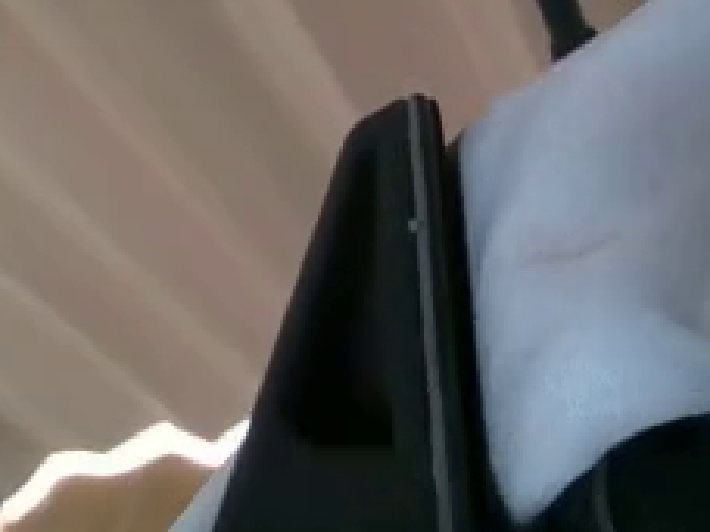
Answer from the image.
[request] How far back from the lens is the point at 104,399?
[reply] In camera coordinates, the point at 104,399 has a depth of 53.9 inches.
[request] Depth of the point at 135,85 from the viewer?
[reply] Relative to the camera, the point at 135,85 sits at a depth of 34.7 inches.
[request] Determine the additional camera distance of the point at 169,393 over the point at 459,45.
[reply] The difference in camera distance, the point at 169,393 minus the point at 459,45, is 21.1 inches.
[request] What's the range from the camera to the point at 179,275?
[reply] The camera's distance to the point at 179,275 comes out to 43.7 inches.
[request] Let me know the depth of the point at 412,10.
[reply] The distance between the lens and the point at 412,10 is 30.4 inches.
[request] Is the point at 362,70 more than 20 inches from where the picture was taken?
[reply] Yes.
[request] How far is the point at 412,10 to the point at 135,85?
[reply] Measured in 3D, the distance from the point at 412,10 to the point at 135,85 is 10.4 inches.
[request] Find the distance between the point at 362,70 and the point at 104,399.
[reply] The straight-line distance between the point at 362,70 and the point at 104,399 is 28.4 inches.
